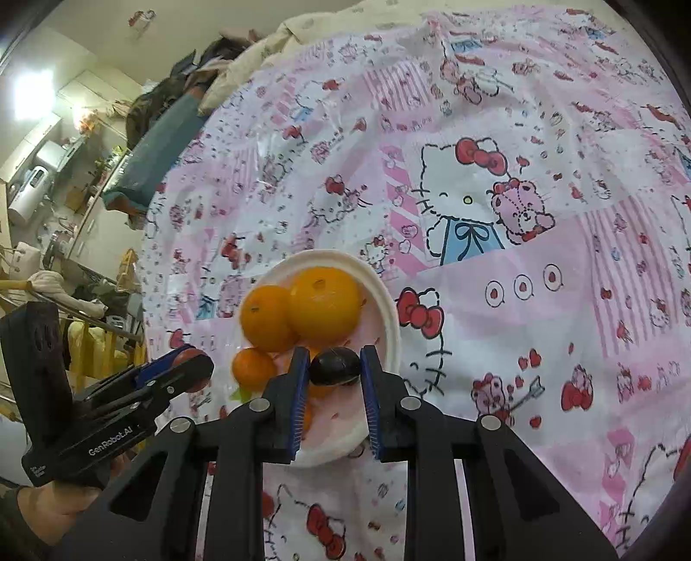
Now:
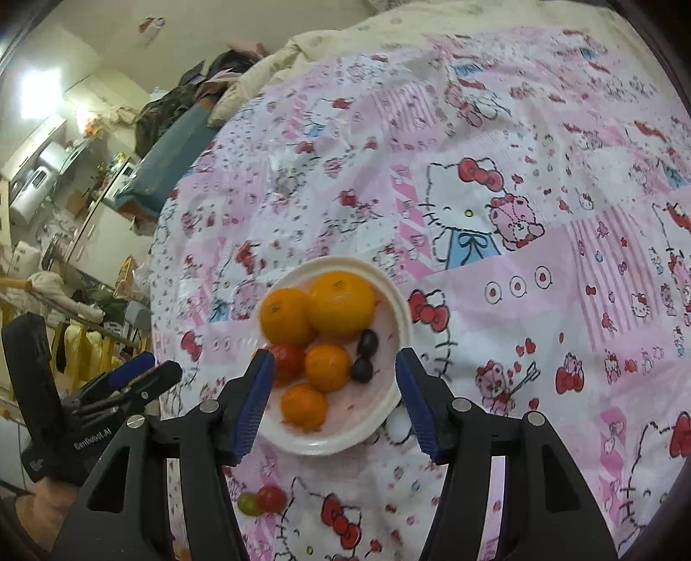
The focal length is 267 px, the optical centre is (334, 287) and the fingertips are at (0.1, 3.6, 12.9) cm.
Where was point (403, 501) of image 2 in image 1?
[387, 519]
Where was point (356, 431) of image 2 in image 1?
[340, 443]
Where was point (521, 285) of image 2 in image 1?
[527, 286]
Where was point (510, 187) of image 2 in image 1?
[515, 170]
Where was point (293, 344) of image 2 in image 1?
[274, 345]
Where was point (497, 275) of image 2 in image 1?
[500, 272]
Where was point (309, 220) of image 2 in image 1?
[294, 209]
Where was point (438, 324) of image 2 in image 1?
[430, 329]
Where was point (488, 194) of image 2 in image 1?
[490, 178]
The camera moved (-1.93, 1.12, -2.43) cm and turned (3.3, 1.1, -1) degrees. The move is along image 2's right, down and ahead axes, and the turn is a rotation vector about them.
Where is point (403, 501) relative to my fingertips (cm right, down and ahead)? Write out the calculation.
Same point in image 1: (387, 519)
Lens distortion: too large to triangulate
Estimated depth ≈ 14.7 cm
Right of the camera ≈ 5.1 cm
Down from the camera ≈ 16.0 cm
Offset = (right, down, depth) - fingertips = (5.1, 16.0, 14.7) - (0.1, 3.6, 12.9) = (5.0, 12.4, 1.8) cm
Would closing now pinch that exact spot? no
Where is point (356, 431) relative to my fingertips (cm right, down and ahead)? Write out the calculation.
Same point in image 1: (340, 443)
Lens distortion: too large to triangulate
Estimated depth ≈ 18.8 cm
Right of the camera ≈ 1.7 cm
Down from the camera ≈ 11.4 cm
Offset = (right, down, depth) - fingertips = (1.7, 11.4, 18.8) - (0.1, 3.6, 12.9) = (1.6, 7.8, 5.9) cm
Would closing now pinch that exact spot? no
